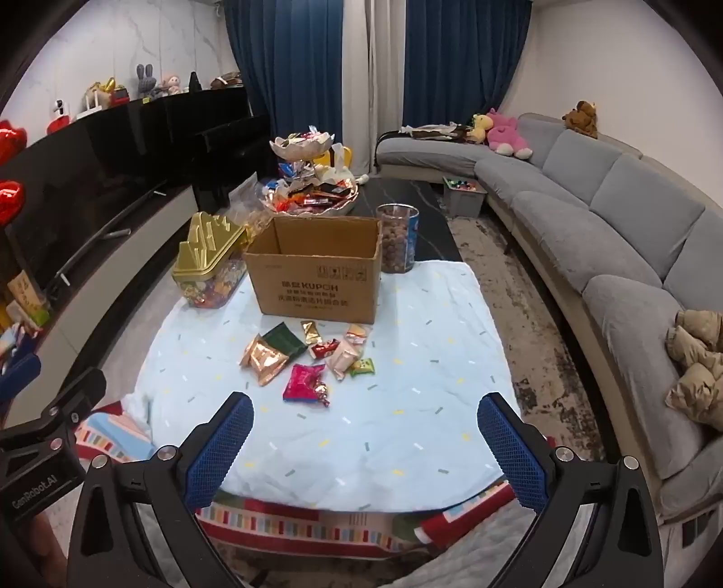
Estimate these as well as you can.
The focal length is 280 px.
| closer: the surface at (312,349) or the surface at (494,175) | surface at (312,349) |
| the surface at (390,350) depth (from camera) (mm) | 488 |
| the surface at (324,534) depth (from camera) (mm) | 371 |
| range to the surface at (176,177) (mm) | 1508 |
| range offset the surface at (293,240) behind the surface at (268,286) (mm) | 90 |
